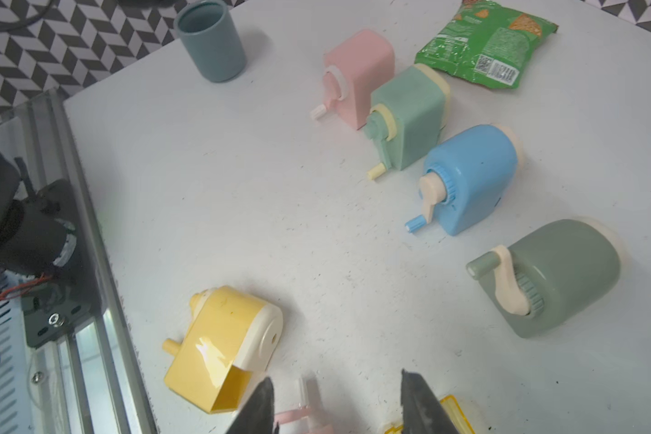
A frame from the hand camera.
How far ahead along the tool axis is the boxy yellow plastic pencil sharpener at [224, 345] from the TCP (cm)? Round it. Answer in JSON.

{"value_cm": 11}

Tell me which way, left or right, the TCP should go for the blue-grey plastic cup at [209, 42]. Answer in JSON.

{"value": "left"}

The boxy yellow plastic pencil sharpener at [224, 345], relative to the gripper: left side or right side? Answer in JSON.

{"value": "left"}

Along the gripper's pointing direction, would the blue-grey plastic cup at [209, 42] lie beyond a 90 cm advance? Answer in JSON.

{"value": false}

